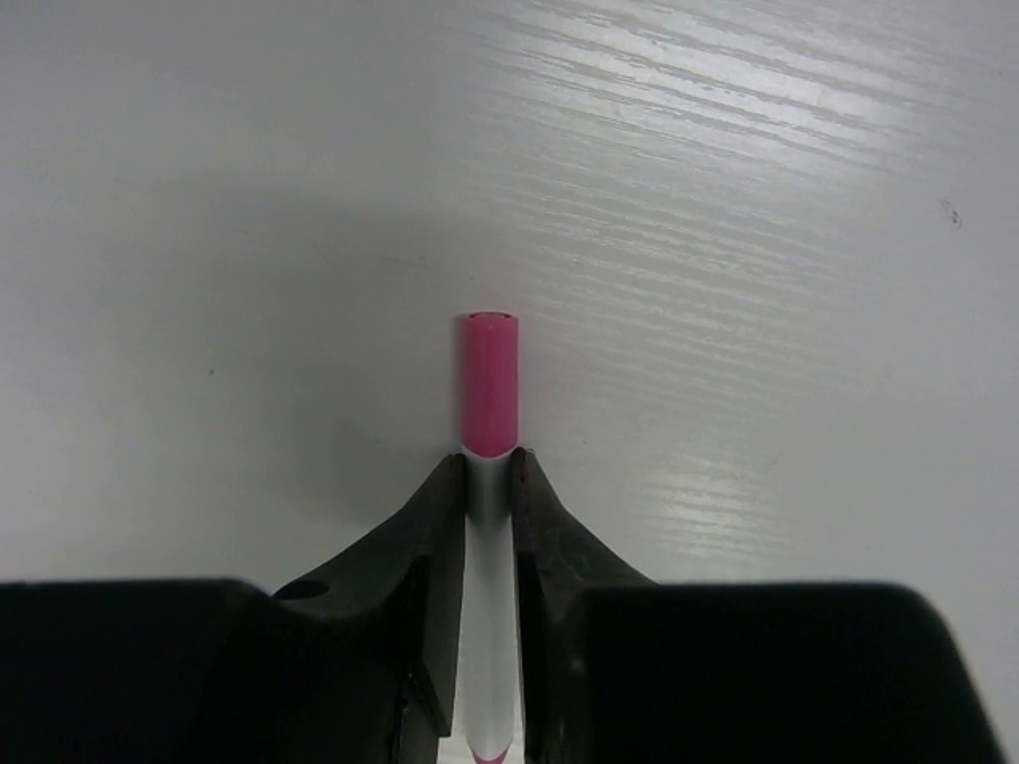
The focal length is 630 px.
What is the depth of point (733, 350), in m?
0.14
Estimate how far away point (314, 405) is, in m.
0.14
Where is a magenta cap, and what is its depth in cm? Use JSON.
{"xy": [489, 428], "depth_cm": 14.2}
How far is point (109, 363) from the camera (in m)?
0.14
